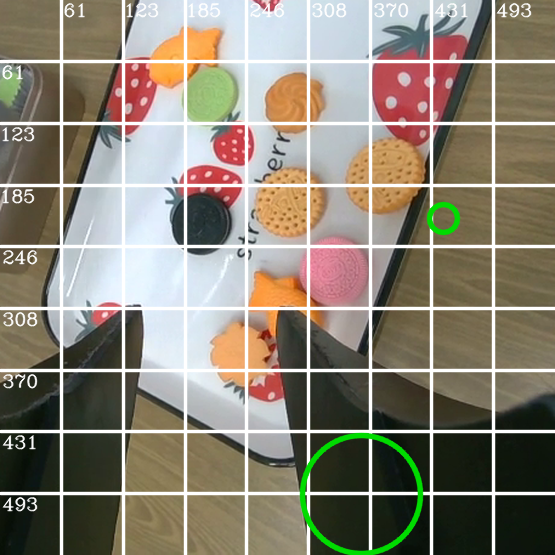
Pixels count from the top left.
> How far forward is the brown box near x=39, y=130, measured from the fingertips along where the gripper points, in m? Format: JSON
{"value_m": 0.254}
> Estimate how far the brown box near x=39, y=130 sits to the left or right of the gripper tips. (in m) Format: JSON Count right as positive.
{"right_m": -0.139}
